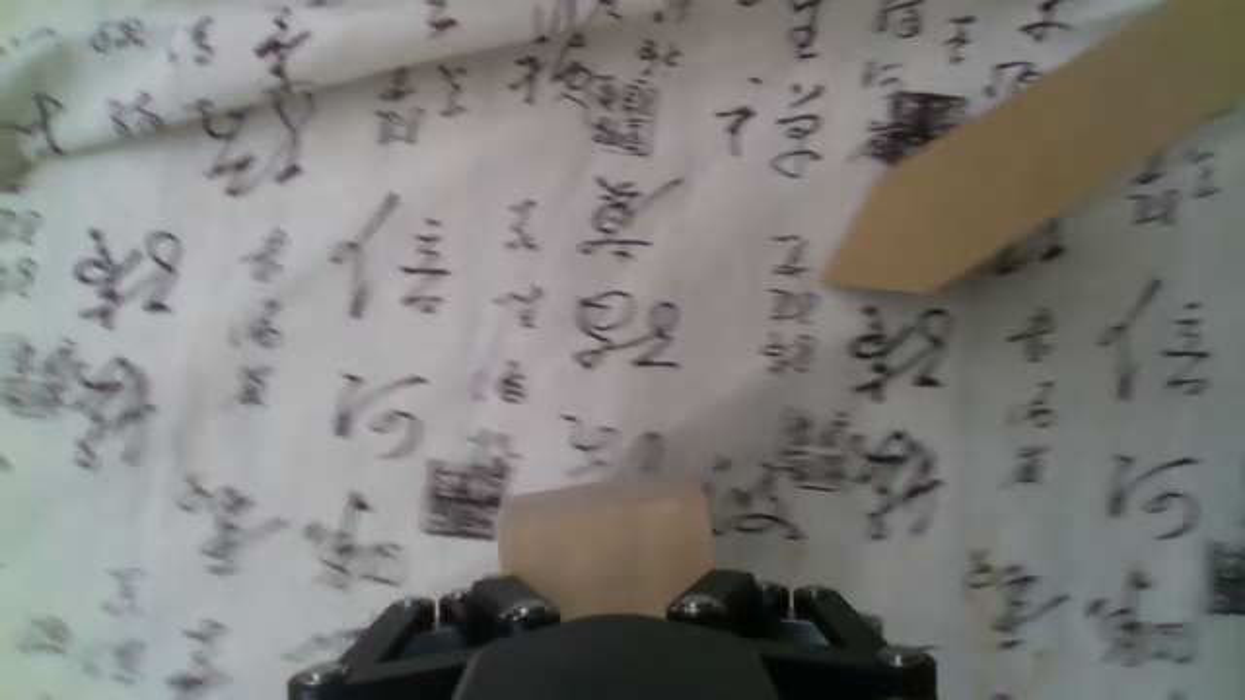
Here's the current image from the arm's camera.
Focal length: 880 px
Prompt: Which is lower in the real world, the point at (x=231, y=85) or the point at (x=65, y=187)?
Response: point at (x=65, y=187)

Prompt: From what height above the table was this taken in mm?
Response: 346

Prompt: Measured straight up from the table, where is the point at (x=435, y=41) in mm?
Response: 30

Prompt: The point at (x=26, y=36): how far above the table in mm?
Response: 24

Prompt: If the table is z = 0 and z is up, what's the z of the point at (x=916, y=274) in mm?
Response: 51

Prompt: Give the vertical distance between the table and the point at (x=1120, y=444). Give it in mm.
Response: 0

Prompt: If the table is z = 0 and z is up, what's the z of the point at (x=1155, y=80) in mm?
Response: 105

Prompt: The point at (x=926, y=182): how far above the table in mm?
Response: 29

